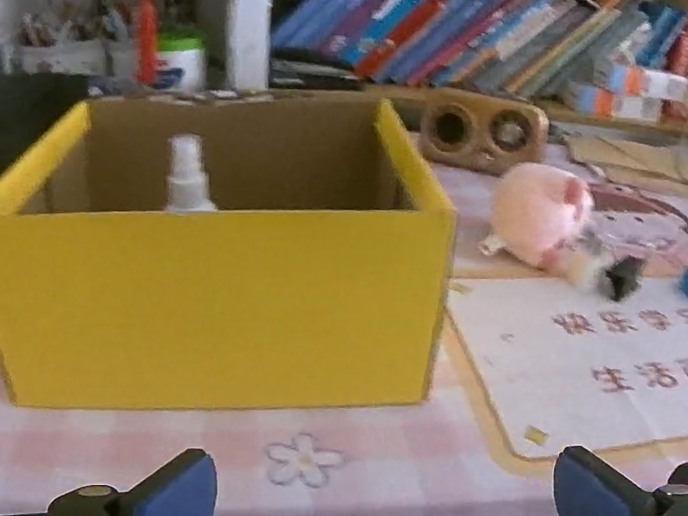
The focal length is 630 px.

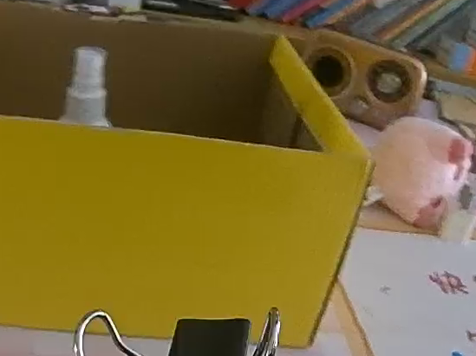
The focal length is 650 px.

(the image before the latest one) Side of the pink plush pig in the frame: right.
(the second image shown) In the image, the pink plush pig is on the right.
